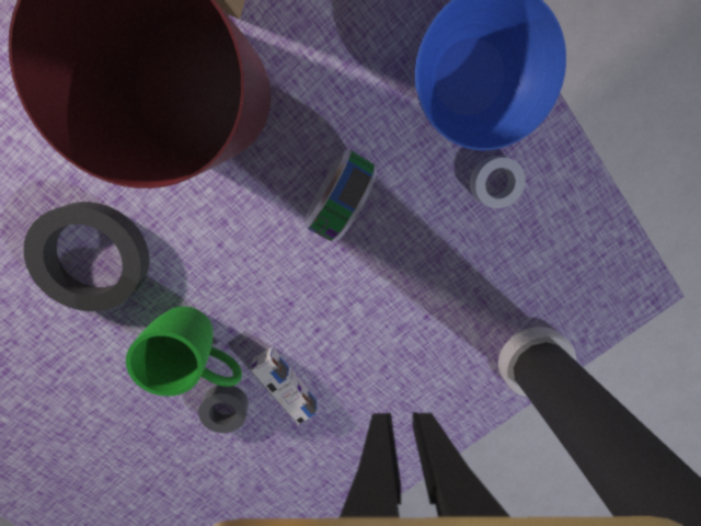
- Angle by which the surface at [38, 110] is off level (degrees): 90
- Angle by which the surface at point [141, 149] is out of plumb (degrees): 1
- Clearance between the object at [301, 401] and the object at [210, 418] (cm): 4
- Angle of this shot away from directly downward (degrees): 19
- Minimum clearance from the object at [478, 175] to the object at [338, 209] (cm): 11
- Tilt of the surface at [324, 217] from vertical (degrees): 64
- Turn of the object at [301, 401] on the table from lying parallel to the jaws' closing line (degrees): 58
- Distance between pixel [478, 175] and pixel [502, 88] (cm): 9
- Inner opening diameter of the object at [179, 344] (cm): 6
